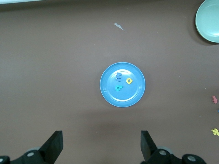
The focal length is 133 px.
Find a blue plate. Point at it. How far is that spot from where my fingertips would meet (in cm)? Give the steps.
Where the fingertips would meet: pixel (102, 133), depth: about 16.4 cm
Blue plate: pixel (135, 97), depth: about 58.8 cm
Forward = object depth - fingertip depth = 58.8 - 16.4 = 42.4 cm
Right of the fingertips: about 12.0 cm
Down from the fingertips: about 0.0 cm
Straight-line distance = sqrt(forward^2 + right^2 + down^2) = sqrt(42.4^2 + 12.0^2 + 0.0^2) = 44.1 cm
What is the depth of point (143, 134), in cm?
14.0
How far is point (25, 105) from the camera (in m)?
0.630
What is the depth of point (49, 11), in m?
0.608
